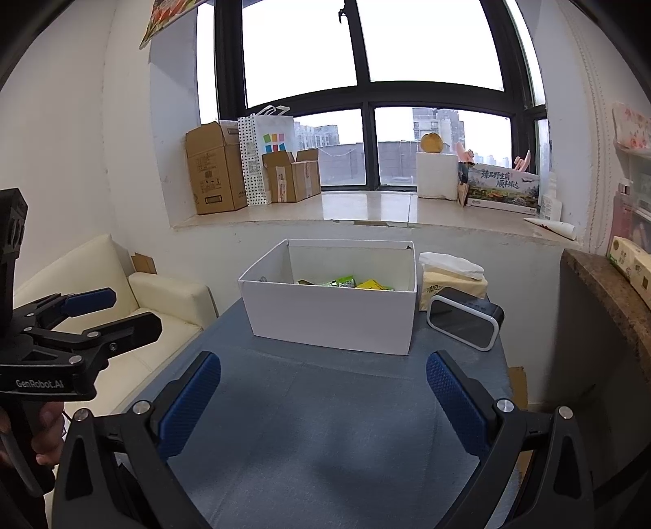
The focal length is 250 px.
Say how far pixel (411, 182) is from pixel (440, 280). (in mm) Number only. Answer: 796
is pixel (284, 92) closer than 2000 mm to the camera
Yes or no? Answer: yes
Which one is deeper in the image, pixel (440, 280) or pixel (395, 390)? Answer: pixel (440, 280)
Checking: how far is pixel (516, 269) from my camera right now, in mm? Number only. Answer: 514
Say the depth of pixel (422, 112). (in mm) Number only. Answer: 861
Pixel (411, 182) is further than pixel (496, 329) by how much, in mm? Number only. Answer: 731
